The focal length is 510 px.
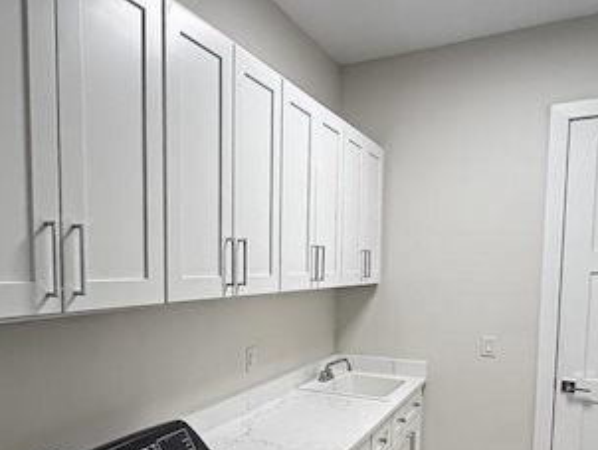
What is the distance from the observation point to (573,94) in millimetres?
3173

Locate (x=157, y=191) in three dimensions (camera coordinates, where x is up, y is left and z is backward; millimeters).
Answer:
(80, 387, -1368)

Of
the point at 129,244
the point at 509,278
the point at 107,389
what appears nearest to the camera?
the point at 129,244

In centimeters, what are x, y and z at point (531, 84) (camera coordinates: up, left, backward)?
(73, -126, -325)

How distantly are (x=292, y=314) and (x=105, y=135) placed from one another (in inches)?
73.8

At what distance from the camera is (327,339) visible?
11.1 feet

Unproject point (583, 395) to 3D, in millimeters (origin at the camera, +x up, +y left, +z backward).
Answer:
(-982, -1563, -2967)

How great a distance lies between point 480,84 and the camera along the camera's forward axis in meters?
3.34

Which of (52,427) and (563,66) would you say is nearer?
(52,427)

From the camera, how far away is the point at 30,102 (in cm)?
101

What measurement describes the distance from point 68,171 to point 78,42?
281 mm

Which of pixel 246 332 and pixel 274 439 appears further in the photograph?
pixel 246 332

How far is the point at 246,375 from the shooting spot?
237cm

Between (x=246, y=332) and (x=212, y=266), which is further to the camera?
(x=246, y=332)

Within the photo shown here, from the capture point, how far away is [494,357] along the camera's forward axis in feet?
10.3

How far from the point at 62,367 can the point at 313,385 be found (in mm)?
1807

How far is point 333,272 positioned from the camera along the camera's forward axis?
2650 mm

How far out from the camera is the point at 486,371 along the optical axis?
3160 mm

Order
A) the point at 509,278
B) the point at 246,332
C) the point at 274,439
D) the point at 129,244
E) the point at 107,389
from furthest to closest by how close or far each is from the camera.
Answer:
the point at 509,278 > the point at 246,332 > the point at 274,439 > the point at 107,389 > the point at 129,244

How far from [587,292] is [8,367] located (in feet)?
9.62

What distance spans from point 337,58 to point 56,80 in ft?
8.87

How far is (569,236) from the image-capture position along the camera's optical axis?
3.08m

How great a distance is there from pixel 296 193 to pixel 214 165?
0.64 meters
